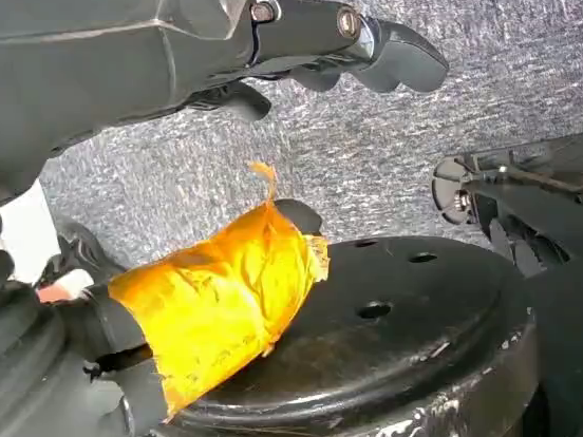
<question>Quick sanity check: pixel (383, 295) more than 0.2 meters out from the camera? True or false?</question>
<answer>false</answer>
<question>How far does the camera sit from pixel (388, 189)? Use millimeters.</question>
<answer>about 698 millimeters</answer>
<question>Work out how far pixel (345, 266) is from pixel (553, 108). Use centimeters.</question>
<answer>about 53.1 centimeters</answer>
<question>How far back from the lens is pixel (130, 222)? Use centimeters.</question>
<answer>about 102.0 centimeters</answer>
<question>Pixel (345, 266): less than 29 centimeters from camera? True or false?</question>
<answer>true</answer>
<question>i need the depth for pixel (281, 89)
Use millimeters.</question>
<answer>about 745 millimeters</answer>
